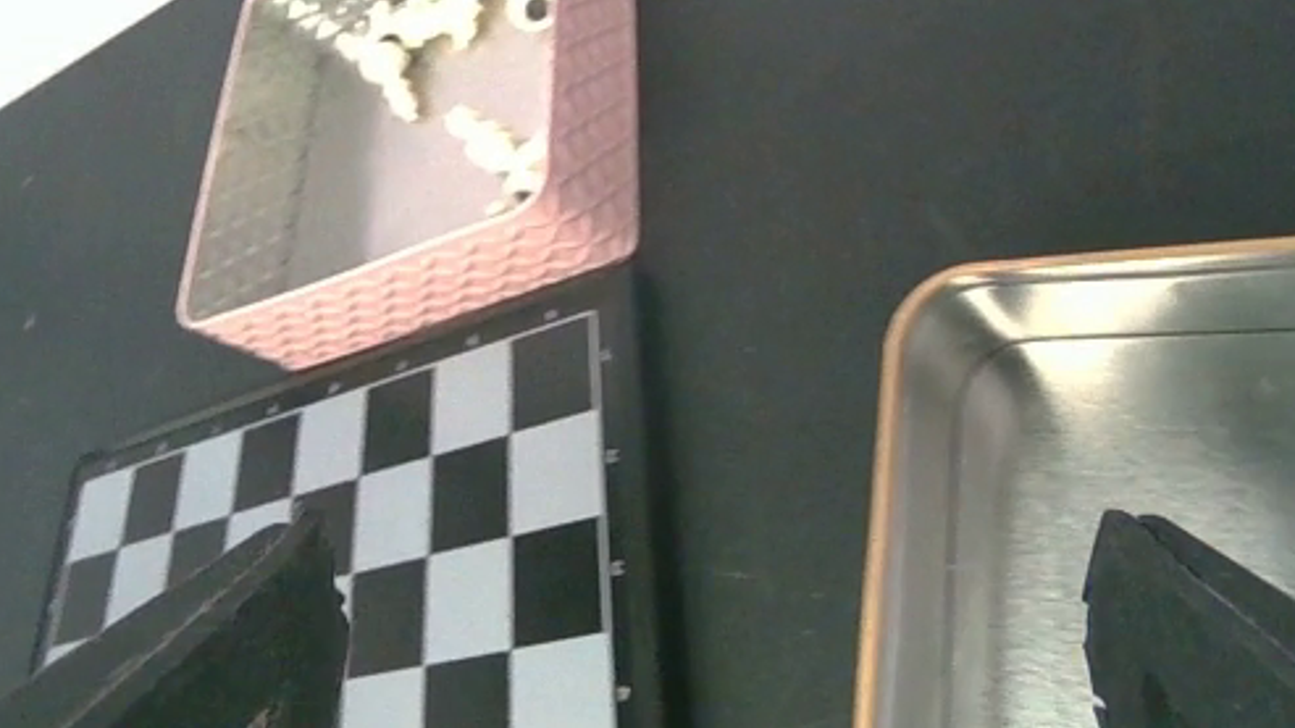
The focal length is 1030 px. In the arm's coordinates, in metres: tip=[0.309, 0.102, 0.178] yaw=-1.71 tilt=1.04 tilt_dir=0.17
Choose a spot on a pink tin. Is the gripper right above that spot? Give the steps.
Pink tin: at (421, 151)
Where the gripper would land: (1072, 704)
Gap right in the picture ≈ -0.221 m
Gap up in the picture ≈ 0.212 m
Picture right, in the arm's axes = (cos(yaw), sin(yaw)) = (cos(-1.71), sin(-1.71)) = (-0.139, -0.990)
Picture up, in the arm's axes = (-sin(yaw), cos(yaw)) = (0.990, -0.139)
Move = gap right × picture right + gap up × picture up = -0.221 × (-0.139, -0.990) + 0.212 × (0.990, -0.139) = (0.241, 0.189) m
Goal = tip + move = (0.309, 0.102) + (0.241, 0.189) = (0.550, 0.291) m
Distance to move = √(0.241² + 0.189²) = 0.306 m
Lined up (within 0.02 m)? 0.306 ≥ 0.02, so no
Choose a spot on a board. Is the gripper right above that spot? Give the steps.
Board: at (468, 466)
Where the gripper would land: (1072, 704)
Gap right in the picture ≈ -0.168 m
Gap up in the picture ≈ 0.072 m
Picture right, in the arm's axes = (cos(yaw), sin(yaw)) = (cos(-1.71), sin(-1.71)) = (-0.139, -0.990)
Picture up, in the arm's axes = (-sin(yaw), cos(yaw)) = (0.990, -0.139)
Move = gap right × picture right + gap up × picture up = -0.168 × (-0.139, -0.990) + 0.072 × (0.990, -0.139) = (0.095, 0.156) m
Goal = tip + move = (0.309, 0.102) + (0.095, 0.156) = (0.404, 0.258) m
Distance to move = √(0.095² + 0.156²) = 0.183 m
Lined up (within 0.02 m)? 0.183 ≥ 0.02, so no
